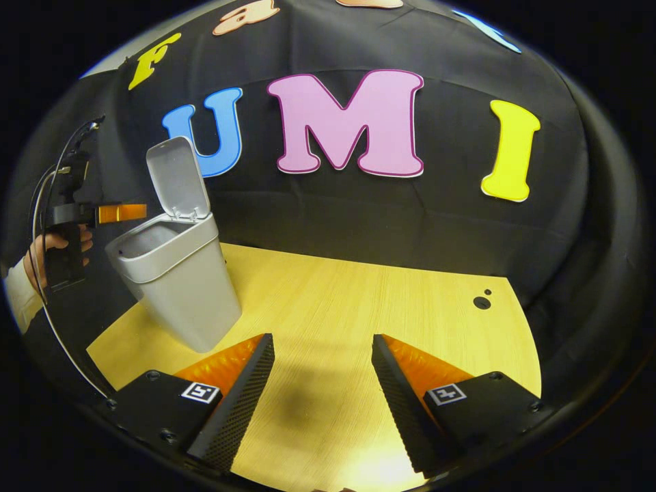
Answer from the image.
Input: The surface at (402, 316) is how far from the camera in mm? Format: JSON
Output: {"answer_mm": 480}
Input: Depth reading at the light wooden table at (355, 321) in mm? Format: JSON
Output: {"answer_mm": 469}
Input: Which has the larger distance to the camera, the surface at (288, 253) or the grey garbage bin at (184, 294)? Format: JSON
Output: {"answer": "surface at (288, 253)"}
